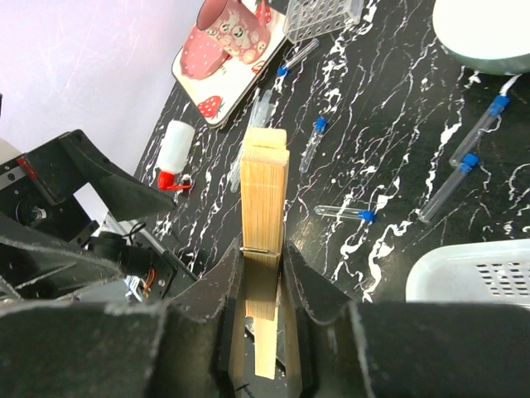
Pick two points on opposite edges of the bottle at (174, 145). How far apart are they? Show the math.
Physical size ≈ 14.6 cm
Opposite edges: (171, 189), (177, 121)
Apparent size = √((177 - 171)² + (189 - 121)²) = 68 px
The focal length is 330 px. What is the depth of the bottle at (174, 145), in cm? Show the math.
Distance from the camera = focal length · physical size / apparent size = 330 · 14.6 / 68 = 70.9 cm
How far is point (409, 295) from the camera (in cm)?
26.3
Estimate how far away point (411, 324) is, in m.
0.03
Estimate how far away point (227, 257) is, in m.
0.12
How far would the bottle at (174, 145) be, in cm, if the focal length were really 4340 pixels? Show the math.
Distance from the camera = focal length · physical size / apparent size = 4340 · 14.6 / 68 = 931.8 cm
